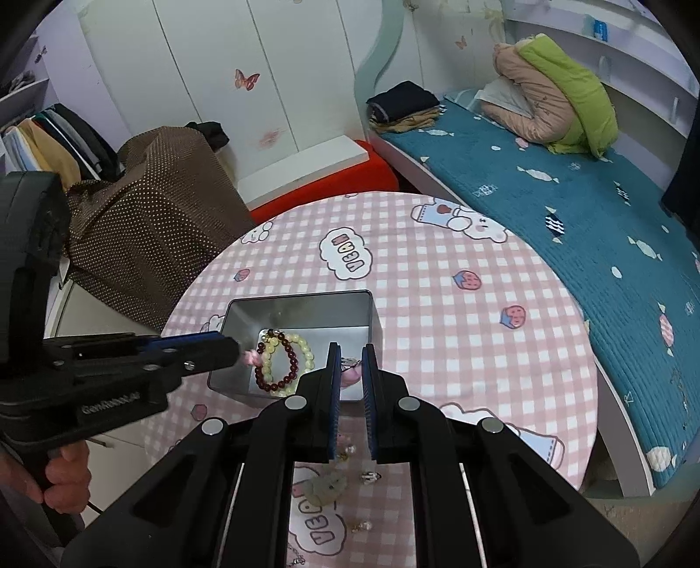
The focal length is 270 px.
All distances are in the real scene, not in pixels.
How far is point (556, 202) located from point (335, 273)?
820mm

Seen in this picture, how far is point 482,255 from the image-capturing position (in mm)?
294

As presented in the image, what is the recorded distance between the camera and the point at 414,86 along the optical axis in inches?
40.95

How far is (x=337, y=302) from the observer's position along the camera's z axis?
24.0 cm

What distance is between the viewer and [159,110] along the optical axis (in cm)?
83.2

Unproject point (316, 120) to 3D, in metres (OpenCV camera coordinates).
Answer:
(-0.169, -0.846, 1.202)

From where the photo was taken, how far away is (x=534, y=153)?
2.786 feet

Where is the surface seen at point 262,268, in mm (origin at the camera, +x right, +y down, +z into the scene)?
(-122, -23, 367)

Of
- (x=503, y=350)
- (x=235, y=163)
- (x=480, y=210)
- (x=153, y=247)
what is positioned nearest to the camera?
(x=503, y=350)

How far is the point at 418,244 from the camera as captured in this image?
1.068 ft

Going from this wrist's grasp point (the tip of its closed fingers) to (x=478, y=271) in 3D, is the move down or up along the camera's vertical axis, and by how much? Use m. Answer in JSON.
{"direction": "up", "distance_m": 0.052}

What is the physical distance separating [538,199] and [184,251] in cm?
108.4

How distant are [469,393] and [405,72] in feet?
5.065

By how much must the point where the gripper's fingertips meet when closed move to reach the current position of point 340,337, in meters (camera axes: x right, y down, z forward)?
(-0.011, 0.018, 0.147)

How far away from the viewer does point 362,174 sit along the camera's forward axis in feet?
3.766

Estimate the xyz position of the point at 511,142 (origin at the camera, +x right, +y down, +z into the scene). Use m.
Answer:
(0.716, -0.631, 0.917)

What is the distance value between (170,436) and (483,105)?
163.7 centimetres

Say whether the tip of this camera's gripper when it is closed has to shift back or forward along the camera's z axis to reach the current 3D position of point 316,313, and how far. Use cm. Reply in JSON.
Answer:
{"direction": "forward", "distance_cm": 13.2}

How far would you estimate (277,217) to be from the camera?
0.426 m

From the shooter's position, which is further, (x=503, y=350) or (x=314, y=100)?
(x=314, y=100)

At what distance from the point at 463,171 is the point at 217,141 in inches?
39.85

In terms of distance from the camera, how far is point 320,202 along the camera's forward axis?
42.2 centimetres

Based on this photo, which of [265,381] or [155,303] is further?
[155,303]

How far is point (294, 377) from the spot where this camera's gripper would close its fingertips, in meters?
0.149

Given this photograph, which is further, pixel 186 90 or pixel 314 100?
pixel 314 100

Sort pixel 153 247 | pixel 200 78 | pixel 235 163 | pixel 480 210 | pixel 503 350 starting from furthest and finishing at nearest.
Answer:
1. pixel 235 163
2. pixel 200 78
3. pixel 480 210
4. pixel 153 247
5. pixel 503 350

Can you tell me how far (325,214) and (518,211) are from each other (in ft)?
2.049
